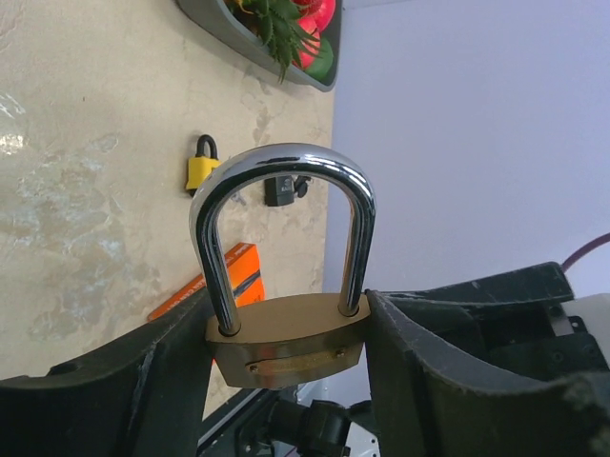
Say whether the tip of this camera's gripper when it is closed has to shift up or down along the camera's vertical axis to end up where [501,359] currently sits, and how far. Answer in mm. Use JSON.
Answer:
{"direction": "down", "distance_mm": 42}

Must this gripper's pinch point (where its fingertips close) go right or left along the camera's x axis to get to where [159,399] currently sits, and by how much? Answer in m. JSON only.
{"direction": "left", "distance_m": 0.025}

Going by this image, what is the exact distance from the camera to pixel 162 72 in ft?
1.167

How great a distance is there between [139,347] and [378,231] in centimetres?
76.2

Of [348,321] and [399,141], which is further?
[399,141]

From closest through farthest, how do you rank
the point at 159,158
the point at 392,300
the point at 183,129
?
the point at 392,300, the point at 159,158, the point at 183,129

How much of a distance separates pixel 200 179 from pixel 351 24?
617 mm

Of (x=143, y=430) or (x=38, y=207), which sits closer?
(x=143, y=430)

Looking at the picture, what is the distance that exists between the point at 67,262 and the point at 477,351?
295mm

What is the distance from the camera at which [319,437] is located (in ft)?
1.806

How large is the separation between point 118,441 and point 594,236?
813 millimetres

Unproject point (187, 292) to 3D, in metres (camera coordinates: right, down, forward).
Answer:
(-0.134, 0.066, 0.402)

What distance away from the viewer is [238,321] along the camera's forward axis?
0.388 ft

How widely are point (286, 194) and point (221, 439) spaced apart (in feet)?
1.171

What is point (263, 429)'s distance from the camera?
58.8 centimetres

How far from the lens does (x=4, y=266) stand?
24.7 centimetres

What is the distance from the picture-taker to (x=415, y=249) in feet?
2.605

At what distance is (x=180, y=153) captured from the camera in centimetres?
38.9

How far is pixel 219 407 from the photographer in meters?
0.502

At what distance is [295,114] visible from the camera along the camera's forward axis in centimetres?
62.7

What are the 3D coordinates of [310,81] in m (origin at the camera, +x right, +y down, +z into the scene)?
(-0.001, -0.213, 0.525)

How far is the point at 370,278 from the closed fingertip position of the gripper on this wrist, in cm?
70.8

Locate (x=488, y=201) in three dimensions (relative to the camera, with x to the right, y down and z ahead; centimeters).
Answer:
(35.1, -6.0, 73.1)

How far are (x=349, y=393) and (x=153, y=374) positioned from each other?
0.891 metres

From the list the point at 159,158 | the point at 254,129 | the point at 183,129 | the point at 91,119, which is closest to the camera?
the point at 91,119

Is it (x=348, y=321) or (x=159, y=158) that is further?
(x=159, y=158)

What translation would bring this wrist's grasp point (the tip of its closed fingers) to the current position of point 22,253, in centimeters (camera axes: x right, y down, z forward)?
(-19.4, -0.9, 10.8)
